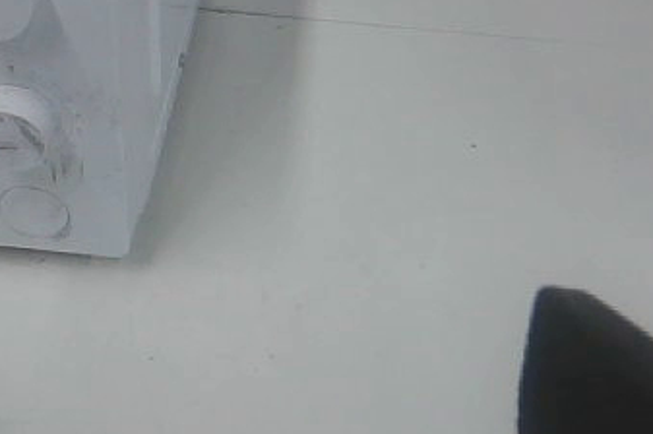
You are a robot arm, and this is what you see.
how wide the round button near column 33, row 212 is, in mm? 35 millimeters
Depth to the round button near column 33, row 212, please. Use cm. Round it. 48 centimeters
